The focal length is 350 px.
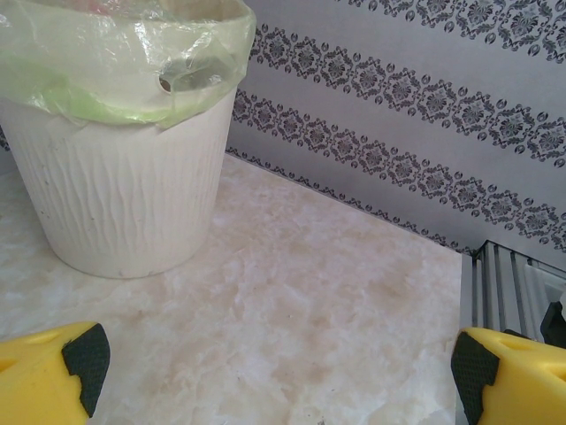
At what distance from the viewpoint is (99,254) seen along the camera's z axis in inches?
15.48

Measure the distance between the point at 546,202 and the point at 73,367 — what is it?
697 millimetres

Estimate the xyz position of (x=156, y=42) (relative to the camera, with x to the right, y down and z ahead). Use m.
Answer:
(-0.088, -0.126, 0.252)

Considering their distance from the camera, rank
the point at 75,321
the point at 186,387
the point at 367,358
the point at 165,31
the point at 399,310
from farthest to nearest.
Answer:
the point at 399,310 > the point at 367,358 > the point at 75,321 > the point at 186,387 > the point at 165,31

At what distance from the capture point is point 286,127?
71.3cm

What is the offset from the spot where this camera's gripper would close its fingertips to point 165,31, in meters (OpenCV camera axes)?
(-0.081, -0.168, 0.156)

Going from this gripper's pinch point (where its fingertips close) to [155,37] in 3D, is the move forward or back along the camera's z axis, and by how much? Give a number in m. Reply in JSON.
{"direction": "forward", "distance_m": 0.156}

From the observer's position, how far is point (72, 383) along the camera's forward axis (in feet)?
0.260

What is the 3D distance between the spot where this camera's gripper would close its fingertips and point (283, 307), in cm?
35.9

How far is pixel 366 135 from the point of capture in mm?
647

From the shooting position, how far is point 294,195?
0.645m

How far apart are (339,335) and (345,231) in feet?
0.671

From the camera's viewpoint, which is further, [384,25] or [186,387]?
[384,25]

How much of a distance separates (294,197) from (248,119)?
22.0 cm

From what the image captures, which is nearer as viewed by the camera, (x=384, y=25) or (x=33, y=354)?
(x=33, y=354)

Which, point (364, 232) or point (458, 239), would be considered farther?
point (458, 239)

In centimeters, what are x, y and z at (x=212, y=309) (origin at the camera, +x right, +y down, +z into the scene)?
(-7.8, 11.4, 42.1)

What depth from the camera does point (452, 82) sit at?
0.544 meters

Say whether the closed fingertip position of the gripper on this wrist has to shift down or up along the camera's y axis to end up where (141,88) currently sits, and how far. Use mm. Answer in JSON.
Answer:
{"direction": "up", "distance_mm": 133}

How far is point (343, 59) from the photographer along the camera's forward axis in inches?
23.57

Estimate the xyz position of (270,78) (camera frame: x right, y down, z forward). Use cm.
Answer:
(-1.3, -26.6, 67.5)

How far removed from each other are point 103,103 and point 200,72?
8.1 centimetres

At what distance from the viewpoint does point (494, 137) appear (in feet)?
1.823

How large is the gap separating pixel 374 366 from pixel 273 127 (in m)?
0.497

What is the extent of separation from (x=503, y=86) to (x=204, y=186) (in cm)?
46.8

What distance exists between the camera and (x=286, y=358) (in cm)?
39.0

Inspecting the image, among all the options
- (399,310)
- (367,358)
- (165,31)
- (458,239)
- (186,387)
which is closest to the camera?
(165,31)
